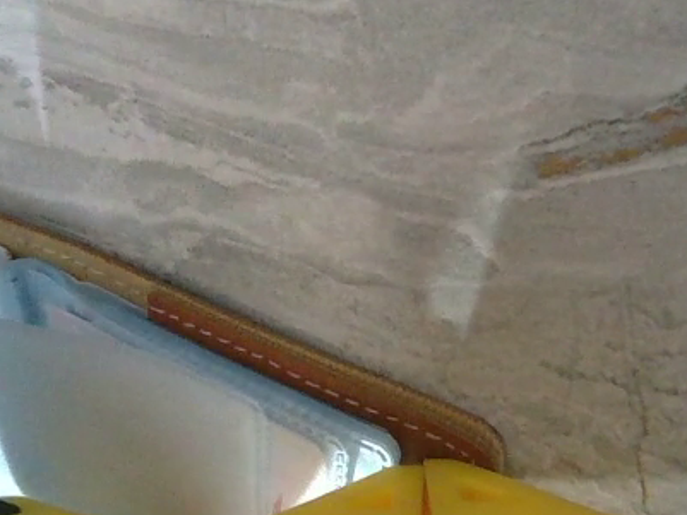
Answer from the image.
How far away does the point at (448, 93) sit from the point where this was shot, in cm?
Roughly 6.8 centimetres from the viewpoint.

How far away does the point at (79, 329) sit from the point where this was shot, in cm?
Roughly 12.3 centimetres.

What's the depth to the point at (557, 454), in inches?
That's 3.3 inches.

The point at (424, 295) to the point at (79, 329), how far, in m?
I'd say 0.070 metres.

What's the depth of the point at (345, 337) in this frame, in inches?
It's roughly 3.7 inches from the lens.

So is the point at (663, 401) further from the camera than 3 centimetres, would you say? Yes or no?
yes

